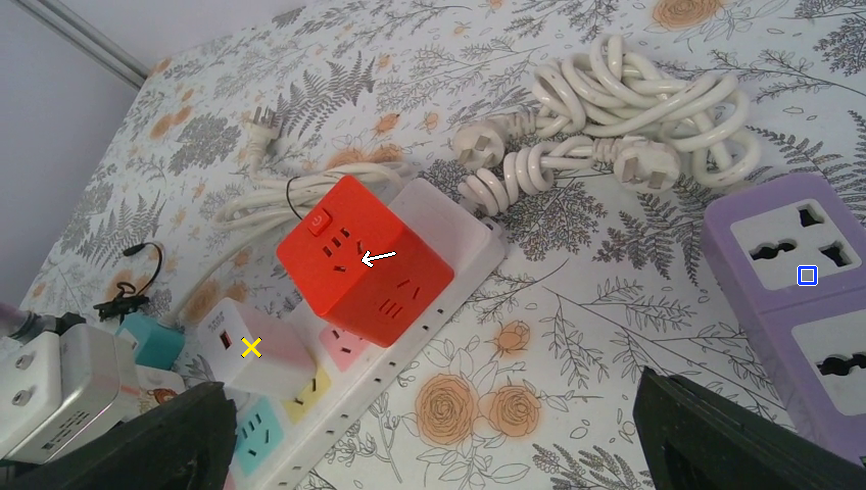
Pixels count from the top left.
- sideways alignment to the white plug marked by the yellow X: 10.0 centimeters to the left
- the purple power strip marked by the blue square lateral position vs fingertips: 14.6 centimeters to the right
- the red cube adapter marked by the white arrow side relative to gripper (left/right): left
